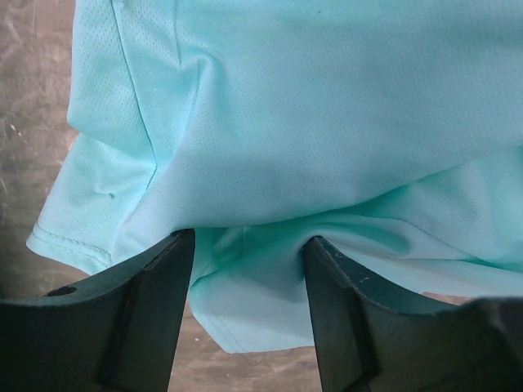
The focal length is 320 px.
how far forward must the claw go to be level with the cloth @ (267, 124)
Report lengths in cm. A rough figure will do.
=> About 2 cm
